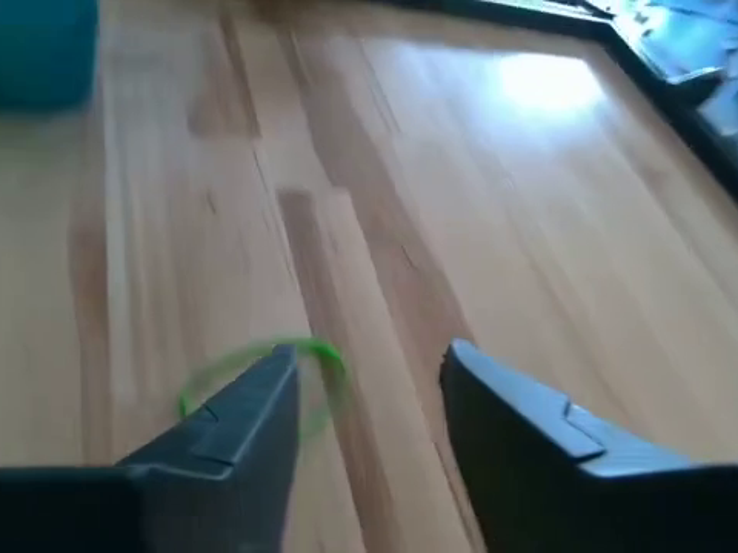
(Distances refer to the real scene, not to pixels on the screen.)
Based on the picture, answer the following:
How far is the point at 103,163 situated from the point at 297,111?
127 mm

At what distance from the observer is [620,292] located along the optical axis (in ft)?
1.09

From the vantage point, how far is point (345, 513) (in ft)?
0.64

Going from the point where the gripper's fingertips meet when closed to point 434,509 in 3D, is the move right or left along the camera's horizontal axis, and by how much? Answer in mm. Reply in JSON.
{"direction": "right", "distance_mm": 24}

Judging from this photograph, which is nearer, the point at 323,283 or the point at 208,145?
the point at 323,283

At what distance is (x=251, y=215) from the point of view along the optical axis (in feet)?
0.86

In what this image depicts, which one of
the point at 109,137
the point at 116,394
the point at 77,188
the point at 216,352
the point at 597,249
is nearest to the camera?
the point at 116,394

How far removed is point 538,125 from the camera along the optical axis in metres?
0.42

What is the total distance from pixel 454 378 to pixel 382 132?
0.27 metres

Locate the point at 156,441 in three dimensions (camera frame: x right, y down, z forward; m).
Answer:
(-0.027, 0.021, 0.062)

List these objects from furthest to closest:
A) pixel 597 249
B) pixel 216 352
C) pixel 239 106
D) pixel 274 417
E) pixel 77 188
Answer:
pixel 597 249 → pixel 239 106 → pixel 77 188 → pixel 216 352 → pixel 274 417

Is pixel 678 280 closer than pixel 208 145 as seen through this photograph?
No

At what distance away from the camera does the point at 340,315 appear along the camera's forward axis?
0.25m

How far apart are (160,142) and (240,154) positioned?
44 mm

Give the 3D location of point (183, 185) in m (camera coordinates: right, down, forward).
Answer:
(-0.098, -0.048, 0.256)

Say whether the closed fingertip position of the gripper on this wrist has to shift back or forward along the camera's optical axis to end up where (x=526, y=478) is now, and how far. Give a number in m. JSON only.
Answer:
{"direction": "back", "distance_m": 0.038}

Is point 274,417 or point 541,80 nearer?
point 274,417

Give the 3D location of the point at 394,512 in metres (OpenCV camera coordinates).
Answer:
(0.010, 0.095, 0.201)

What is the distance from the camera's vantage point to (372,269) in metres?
0.27

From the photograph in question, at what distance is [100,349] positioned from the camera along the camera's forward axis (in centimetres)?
19.5

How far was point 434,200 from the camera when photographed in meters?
0.32

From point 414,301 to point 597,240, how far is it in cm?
16.4

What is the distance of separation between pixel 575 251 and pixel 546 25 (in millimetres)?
311

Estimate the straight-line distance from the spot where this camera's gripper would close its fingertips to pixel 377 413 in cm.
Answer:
12.1

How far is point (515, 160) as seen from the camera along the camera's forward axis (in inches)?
14.81

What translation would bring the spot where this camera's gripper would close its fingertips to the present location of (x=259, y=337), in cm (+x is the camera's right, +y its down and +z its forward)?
(-5.2, 0.9, 11.4)

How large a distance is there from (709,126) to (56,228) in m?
0.54
